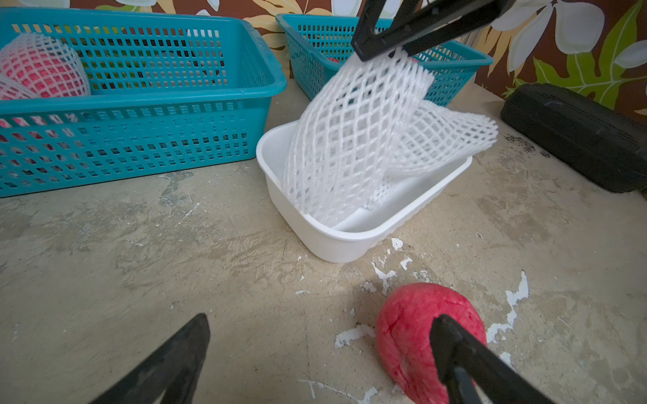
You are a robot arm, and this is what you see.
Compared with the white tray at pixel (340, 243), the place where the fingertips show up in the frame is lower.
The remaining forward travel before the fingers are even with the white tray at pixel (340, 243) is 8.8 centimetres.
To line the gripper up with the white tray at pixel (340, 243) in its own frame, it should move 1.5 centimetres to the right and 2.6 centimetres down.
